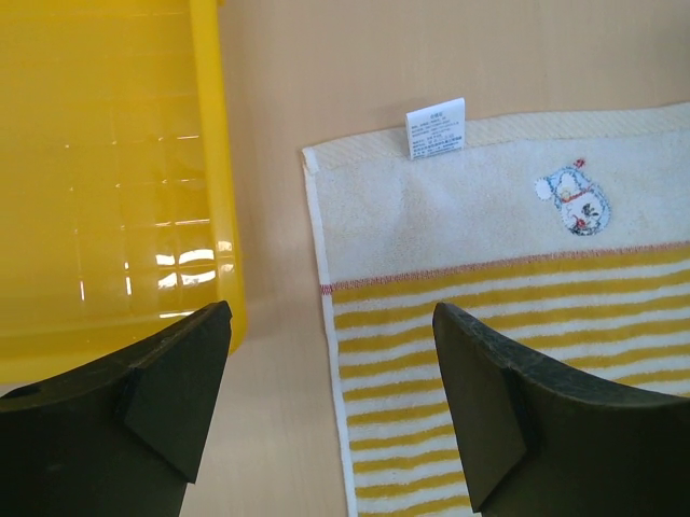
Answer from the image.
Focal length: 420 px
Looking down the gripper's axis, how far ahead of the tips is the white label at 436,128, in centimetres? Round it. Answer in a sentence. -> Along the tool axis, the white label at 436,128 sits beyond the tool tip by 14 cm.
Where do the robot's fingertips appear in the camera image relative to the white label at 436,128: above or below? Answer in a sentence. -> The robot's fingertips appear below the white label at 436,128 in the camera image.
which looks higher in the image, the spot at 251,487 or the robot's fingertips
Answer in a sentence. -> In the image, the robot's fingertips appear higher than the spot at 251,487.
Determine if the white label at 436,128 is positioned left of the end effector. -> no
